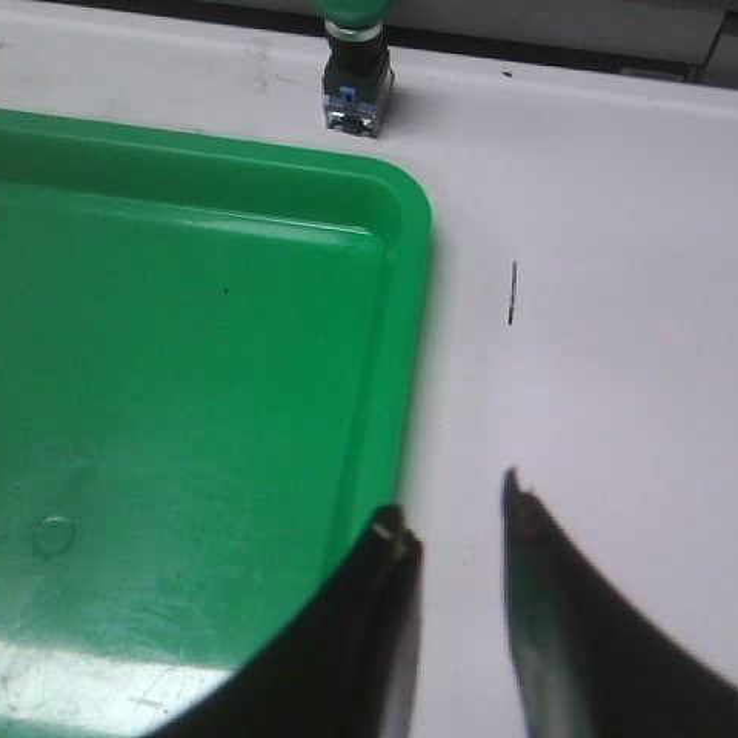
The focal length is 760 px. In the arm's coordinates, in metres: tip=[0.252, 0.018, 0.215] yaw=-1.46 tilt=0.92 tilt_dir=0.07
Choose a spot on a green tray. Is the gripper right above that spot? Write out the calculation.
Green tray: at (189, 308)
Spot straight below the gripper: (439, 721)
Offset right in the picture ≈ -0.115 m
Offset up in the picture ≈ 0.175 m
Picture right, in the arm's axes = (cos(yaw), sin(yaw)) = (cos(-1.46), sin(-1.46)) = (0.111, -0.994)
Picture up, in the arm's axes = (-sin(yaw), cos(yaw)) = (0.994, 0.111)
Move = offset right × picture right + offset up × picture up = -0.115 × (0.111, -0.994) + 0.175 × (0.994, 0.111) = (0.161, 0.134) m
Goal = tip + move = (0.252, 0.018) + (0.161, 0.134) = (0.413, 0.152) m
Length of the move = √(0.161² + 0.134²) = 0.209 m
Lined up (within 0.02 m)? 0.209 ≥ 0.02, so no
